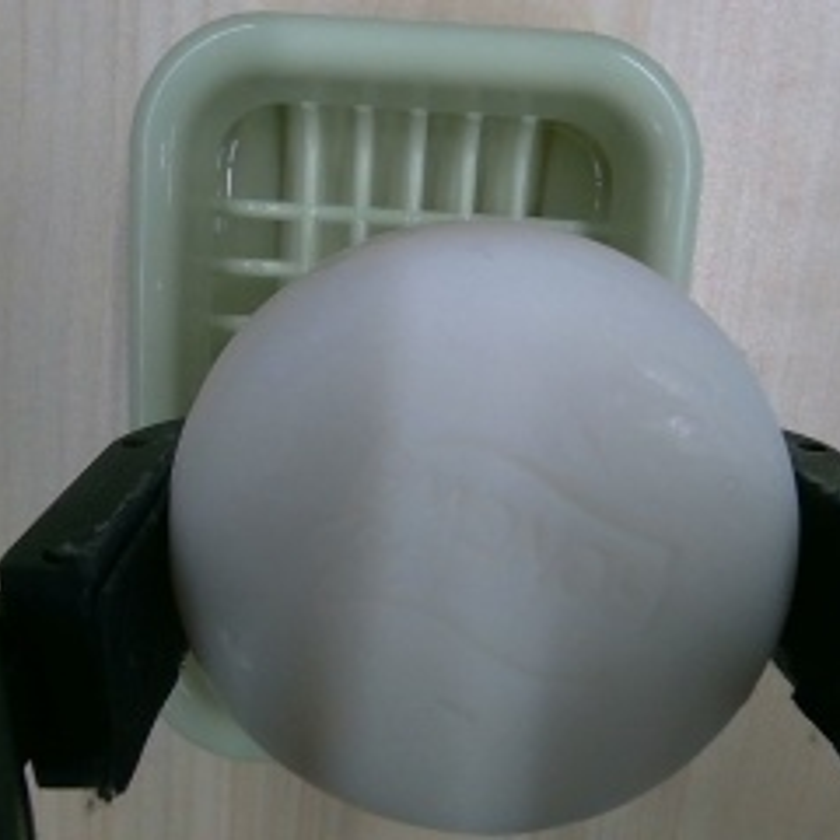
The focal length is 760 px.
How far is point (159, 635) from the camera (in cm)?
7.9
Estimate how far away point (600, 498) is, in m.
0.067
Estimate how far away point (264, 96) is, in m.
0.118
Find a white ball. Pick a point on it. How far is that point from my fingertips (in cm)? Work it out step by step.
Where the fingertips would meet: at (460, 470), depth ~ 11.4 cm
White ball: at (484, 519), depth ~ 6.8 cm
Ahead = object depth - fingertip depth = 6.8 - 11.4 = -4.6 cm
Right of the fingertips ~ -0.2 cm
Down from the fingertips ~ 0.1 cm
Straight-line distance = sqrt(ahead**2 + right**2 + down**2) = sqrt((-4.6)**2 + (-0.2)**2 + 0.1**2) = 4.6 cm
